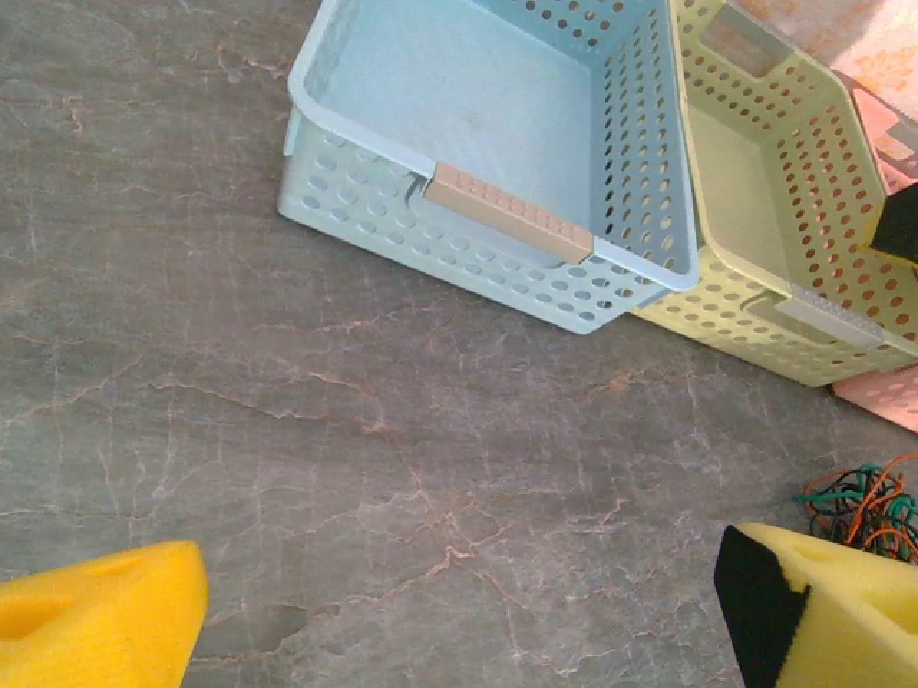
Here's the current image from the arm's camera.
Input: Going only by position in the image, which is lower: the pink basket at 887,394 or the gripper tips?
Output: The gripper tips.
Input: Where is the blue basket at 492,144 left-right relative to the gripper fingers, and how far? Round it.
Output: Right 0.02 meters.
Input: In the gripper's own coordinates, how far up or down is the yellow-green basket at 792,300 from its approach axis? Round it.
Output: Down 0.04 meters.
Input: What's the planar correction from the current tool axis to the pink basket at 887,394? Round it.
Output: Right 0.31 meters, down 0.14 meters.
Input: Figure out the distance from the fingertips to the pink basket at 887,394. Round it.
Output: 0.45 meters.
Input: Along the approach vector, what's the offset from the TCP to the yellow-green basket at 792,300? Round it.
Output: 0.22 meters.
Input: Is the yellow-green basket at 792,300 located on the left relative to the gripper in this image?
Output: No.
